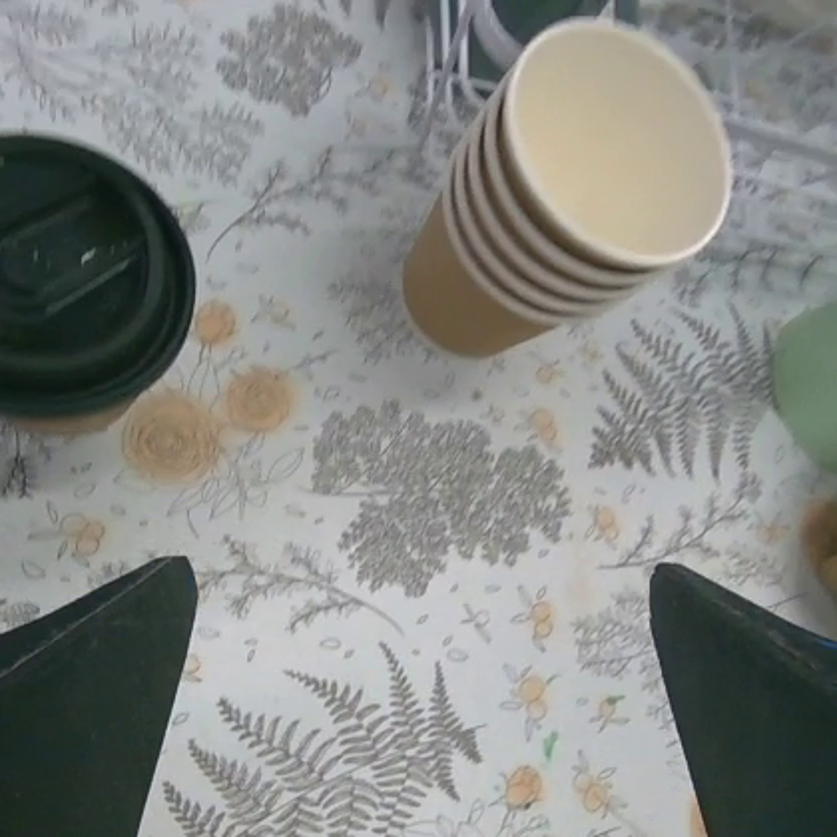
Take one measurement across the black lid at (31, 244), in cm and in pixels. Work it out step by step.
True span ≈ 8.1 cm
Edges: (31, 136), (31, 415)
Span in the image = 415 - 136 = 279 px
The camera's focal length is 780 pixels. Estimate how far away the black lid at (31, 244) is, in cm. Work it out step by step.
Distance from the camera = focal length * true span / span in the image = 780 * 8.1 / 279 = 22.6 cm
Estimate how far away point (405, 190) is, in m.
0.389
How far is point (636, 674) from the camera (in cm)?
39.1
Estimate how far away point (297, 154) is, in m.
0.371
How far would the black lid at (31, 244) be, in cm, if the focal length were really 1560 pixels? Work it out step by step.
Distance from the camera = focal length * true span / span in the image = 1560 * 8.1 / 279 = 45.3 cm
